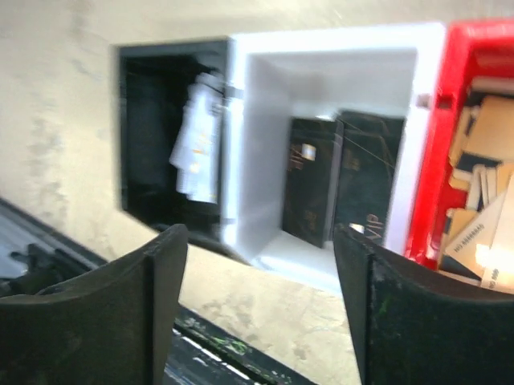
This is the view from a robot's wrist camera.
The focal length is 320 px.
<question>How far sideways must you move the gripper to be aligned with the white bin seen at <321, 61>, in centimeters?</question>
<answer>right: 3.9 cm</answer>
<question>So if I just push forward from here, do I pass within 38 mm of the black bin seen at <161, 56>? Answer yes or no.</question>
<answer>no</answer>
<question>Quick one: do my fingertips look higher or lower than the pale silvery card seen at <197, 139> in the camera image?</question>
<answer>lower</answer>
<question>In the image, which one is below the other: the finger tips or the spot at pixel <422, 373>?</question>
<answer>the spot at pixel <422, 373></answer>
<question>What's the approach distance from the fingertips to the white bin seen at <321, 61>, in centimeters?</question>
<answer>10.8 cm</answer>
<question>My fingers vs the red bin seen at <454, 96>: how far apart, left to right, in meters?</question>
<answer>right: 0.091 m</answer>
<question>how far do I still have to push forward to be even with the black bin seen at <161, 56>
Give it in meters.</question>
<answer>0.152 m</answer>
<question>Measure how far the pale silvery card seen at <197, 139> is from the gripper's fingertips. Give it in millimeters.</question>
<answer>179 mm</answer>
